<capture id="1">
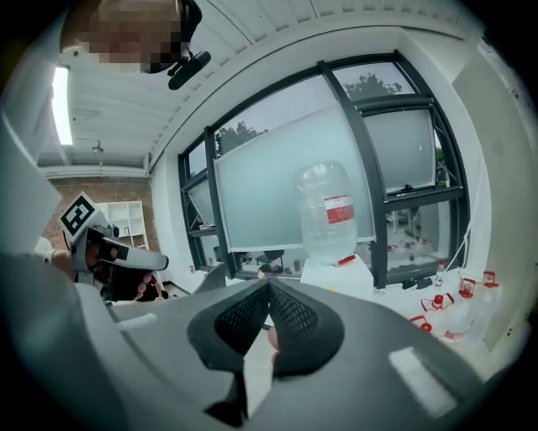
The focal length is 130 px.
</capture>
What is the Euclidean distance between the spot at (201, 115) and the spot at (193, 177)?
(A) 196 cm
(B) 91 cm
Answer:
(B) 91 cm
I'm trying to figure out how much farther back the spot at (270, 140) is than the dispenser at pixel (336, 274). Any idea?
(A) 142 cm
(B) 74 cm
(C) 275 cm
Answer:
(B) 74 cm
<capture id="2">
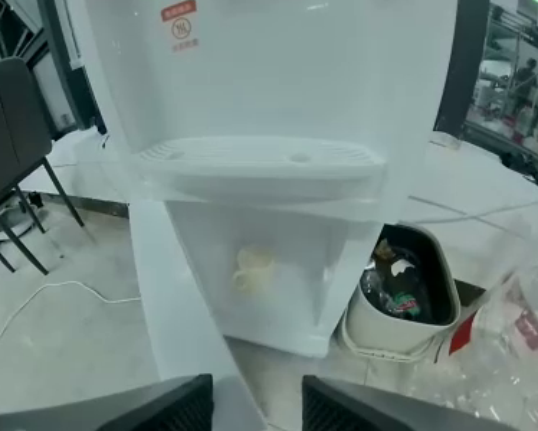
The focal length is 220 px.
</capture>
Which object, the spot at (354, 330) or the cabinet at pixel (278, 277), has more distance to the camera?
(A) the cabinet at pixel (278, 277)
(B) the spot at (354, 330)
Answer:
(A) the cabinet at pixel (278, 277)
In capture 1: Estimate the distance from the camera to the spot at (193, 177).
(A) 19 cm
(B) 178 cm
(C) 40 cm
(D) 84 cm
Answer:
(B) 178 cm
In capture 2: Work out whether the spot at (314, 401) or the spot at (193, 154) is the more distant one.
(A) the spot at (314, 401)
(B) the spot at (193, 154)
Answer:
(B) the spot at (193, 154)
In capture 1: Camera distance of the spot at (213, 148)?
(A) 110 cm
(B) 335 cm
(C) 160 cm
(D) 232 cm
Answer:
(C) 160 cm
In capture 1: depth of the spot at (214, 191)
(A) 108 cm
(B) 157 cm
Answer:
(B) 157 cm
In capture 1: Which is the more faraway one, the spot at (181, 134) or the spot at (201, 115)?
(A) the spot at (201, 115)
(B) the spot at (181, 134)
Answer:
(B) the spot at (181, 134)
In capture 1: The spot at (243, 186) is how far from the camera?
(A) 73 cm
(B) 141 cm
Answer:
(B) 141 cm
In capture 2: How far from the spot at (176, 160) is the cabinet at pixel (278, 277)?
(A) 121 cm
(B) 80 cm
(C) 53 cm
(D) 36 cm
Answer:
(D) 36 cm
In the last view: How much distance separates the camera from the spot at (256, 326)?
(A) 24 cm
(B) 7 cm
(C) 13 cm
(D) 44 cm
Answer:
(D) 44 cm
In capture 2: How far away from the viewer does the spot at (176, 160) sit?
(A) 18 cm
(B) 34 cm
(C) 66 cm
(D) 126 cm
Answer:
(A) 18 cm
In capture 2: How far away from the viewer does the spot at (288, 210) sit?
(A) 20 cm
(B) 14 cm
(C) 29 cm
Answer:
(A) 20 cm
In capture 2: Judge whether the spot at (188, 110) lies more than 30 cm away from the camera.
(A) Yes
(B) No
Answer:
(B) No
